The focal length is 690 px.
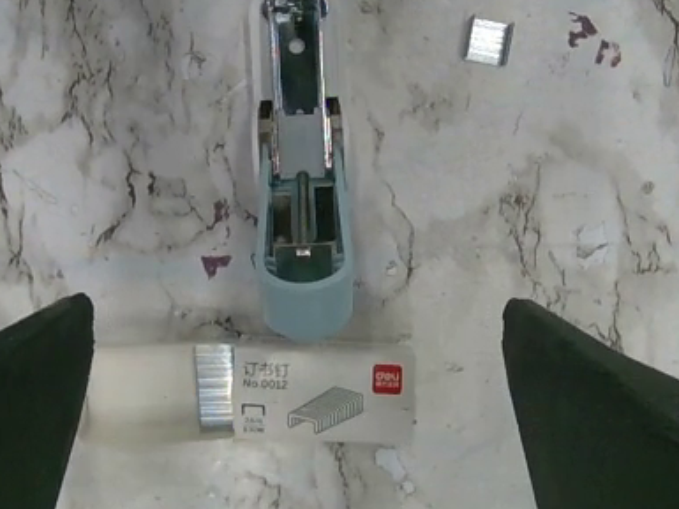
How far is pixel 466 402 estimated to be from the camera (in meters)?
0.229

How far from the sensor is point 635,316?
0.228 metres

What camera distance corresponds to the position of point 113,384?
0.222 m

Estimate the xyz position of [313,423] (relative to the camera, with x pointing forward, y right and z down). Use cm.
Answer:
(20.6, -0.8, 5.0)

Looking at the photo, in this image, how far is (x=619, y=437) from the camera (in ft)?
0.303

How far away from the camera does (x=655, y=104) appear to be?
0.717 ft

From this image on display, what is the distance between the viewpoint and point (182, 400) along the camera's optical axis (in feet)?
0.731

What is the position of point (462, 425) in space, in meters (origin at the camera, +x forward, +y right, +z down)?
(0.230, 0.041, 0.056)

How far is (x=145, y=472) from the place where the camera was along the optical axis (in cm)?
22.8

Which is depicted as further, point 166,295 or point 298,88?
point 166,295

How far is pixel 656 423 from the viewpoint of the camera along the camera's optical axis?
0.083 meters

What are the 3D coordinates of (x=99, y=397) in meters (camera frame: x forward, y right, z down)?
(0.221, -0.077, 0.046)

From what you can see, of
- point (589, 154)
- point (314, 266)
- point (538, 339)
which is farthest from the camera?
point (589, 154)

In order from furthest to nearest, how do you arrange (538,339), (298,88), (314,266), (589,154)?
(589,154) > (298,88) > (314,266) > (538,339)

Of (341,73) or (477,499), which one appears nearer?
(341,73)

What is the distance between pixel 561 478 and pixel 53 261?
167mm

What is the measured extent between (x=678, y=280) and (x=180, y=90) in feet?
0.561

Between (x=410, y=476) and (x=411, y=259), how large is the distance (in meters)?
0.073

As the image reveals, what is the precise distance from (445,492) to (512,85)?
0.135 metres

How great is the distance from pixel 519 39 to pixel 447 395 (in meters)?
0.116

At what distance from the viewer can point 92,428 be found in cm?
22.1

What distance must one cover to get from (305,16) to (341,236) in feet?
0.245
